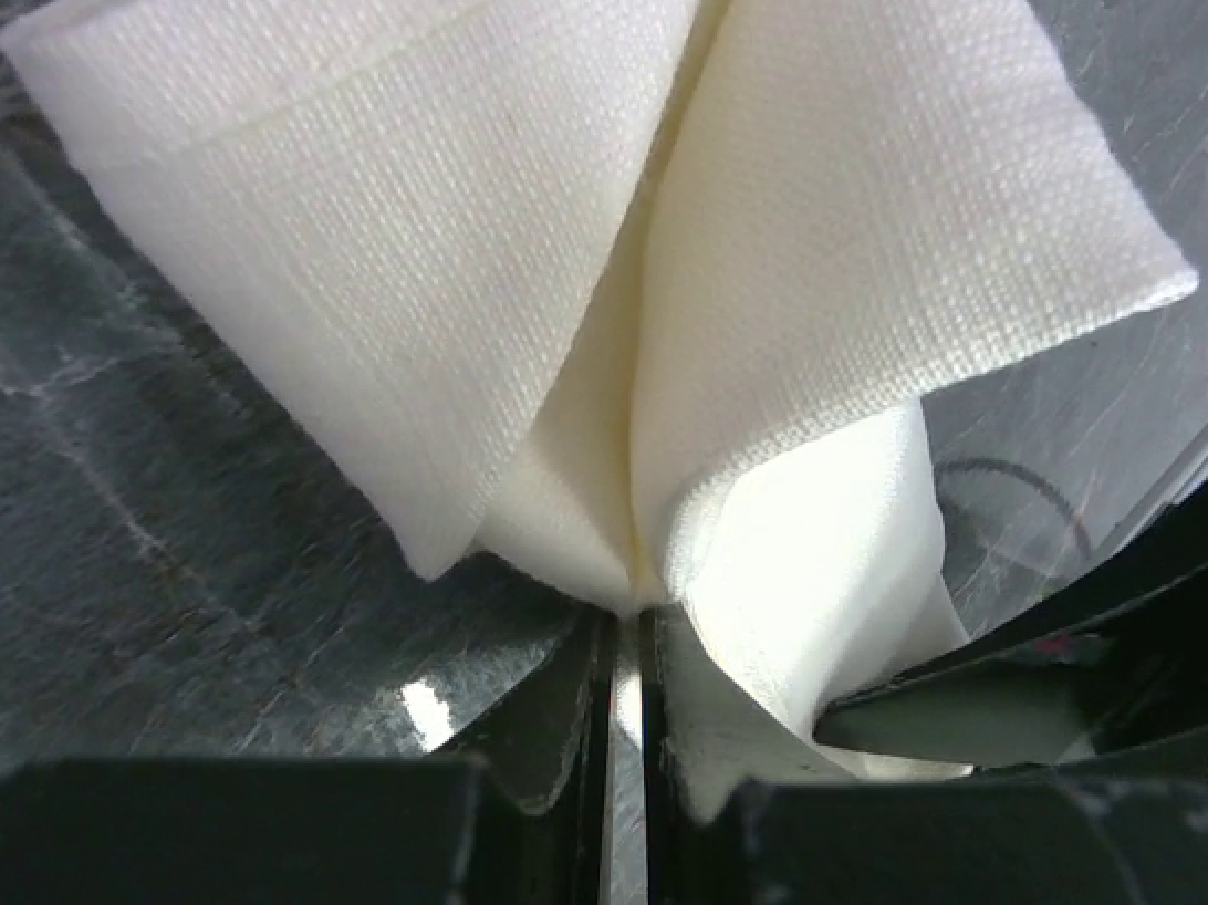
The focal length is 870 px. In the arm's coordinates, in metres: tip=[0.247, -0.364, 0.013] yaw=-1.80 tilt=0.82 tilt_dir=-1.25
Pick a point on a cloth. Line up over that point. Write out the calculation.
Cloth: at (540, 341)
Spot straight below the gripper: (606, 595)
Offset right in the image ≈ -0.024 m
Offset up in the image ≈ 0.056 m
Image right, in the arm's axes = (cos(yaw), sin(yaw)) = (cos(-1.80), sin(-1.80)) = (-0.227, -0.974)
Image up, in the arm's axes = (-sin(yaw), cos(yaw)) = (0.974, -0.227)
Move = offset right · image right + offset up · image up = -0.024 · (-0.227, -0.974) + 0.056 · (0.974, -0.227) = (0.060, 0.011) m
New position = tip + move = (0.247, -0.364) + (0.060, 0.011) = (0.307, -0.353) m
Length of the move = √(0.060² + 0.011²) = 0.061 m
Lined up already (within 0.02 m)? 0.061 ≥ 0.02, so no
